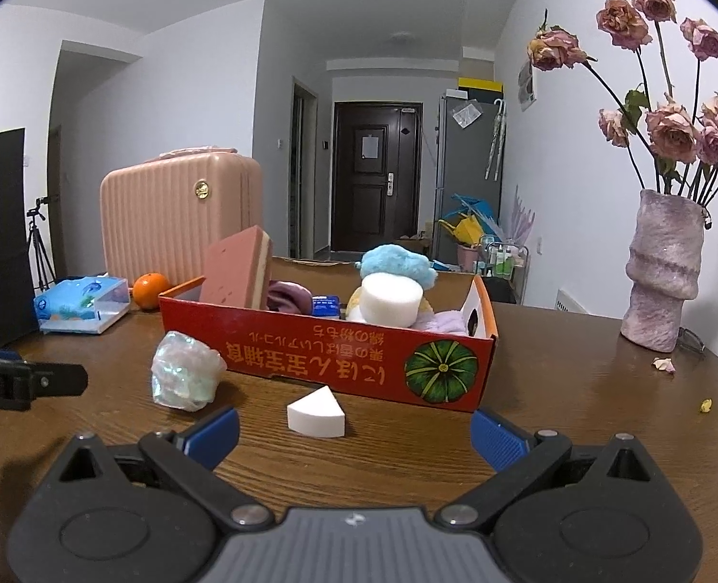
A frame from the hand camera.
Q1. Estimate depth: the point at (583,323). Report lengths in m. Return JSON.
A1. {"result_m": 0.51}

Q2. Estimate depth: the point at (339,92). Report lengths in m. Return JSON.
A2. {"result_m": 4.36}

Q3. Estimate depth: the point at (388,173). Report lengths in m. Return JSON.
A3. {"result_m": 4.63}

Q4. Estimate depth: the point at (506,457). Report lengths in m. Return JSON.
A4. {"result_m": 0.10}

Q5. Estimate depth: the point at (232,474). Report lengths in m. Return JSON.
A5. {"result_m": 0.20}

